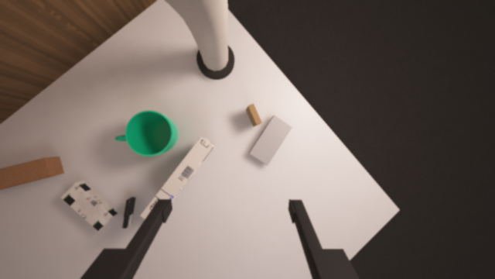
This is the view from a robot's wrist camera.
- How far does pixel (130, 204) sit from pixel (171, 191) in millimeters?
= 153
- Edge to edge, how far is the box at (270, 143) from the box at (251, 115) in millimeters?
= 17
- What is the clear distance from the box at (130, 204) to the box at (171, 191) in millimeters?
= 55
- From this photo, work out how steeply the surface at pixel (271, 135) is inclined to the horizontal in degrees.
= 0
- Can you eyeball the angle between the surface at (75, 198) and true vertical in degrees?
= 90
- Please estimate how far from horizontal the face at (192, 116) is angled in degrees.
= 0
